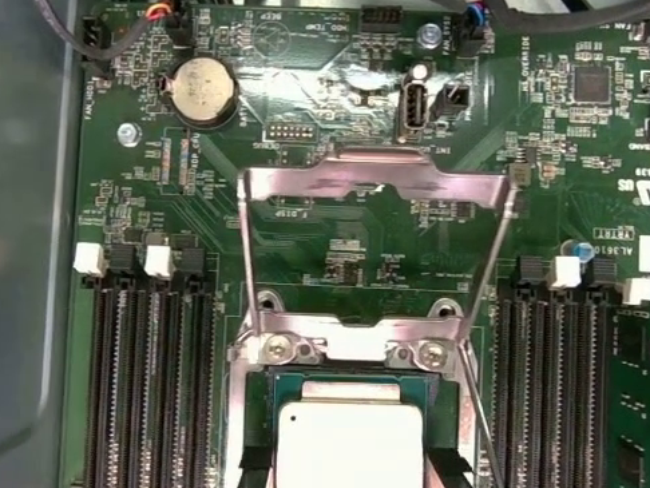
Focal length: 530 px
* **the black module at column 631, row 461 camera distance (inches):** 5.7
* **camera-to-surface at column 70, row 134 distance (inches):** 6.4
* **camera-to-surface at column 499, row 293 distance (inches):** 6.5
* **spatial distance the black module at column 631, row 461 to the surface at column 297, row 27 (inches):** 6.3
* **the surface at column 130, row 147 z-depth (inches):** 6.6
